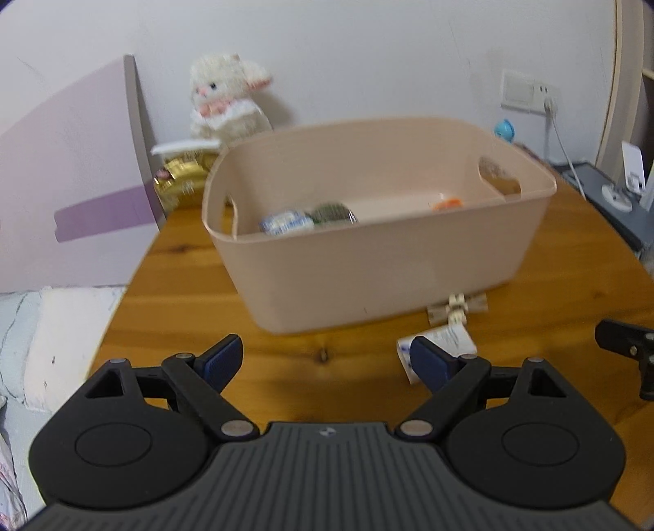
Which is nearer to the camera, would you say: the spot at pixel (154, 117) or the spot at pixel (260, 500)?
the spot at pixel (260, 500)
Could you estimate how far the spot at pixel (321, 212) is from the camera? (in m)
0.34 m
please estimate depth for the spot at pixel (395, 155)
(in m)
0.36 m
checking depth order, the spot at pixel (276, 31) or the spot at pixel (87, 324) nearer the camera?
the spot at pixel (276, 31)
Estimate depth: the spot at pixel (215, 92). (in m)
0.43 m
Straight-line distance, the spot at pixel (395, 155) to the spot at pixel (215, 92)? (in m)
0.32 m
